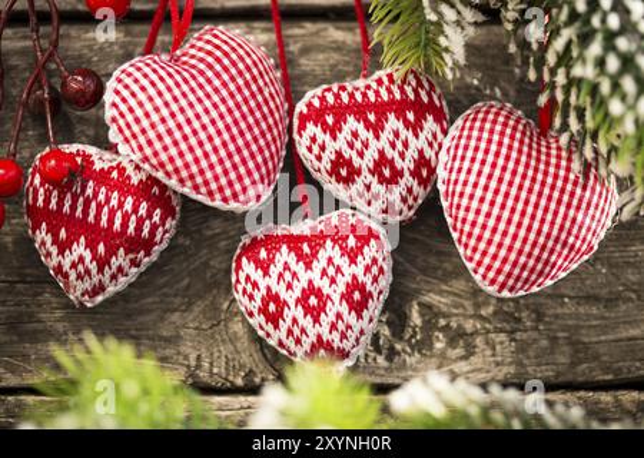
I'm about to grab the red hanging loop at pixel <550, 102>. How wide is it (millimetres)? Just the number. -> 7
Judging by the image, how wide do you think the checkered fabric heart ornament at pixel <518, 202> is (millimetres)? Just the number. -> 85
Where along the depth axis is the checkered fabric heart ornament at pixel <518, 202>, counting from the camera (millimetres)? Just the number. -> 560
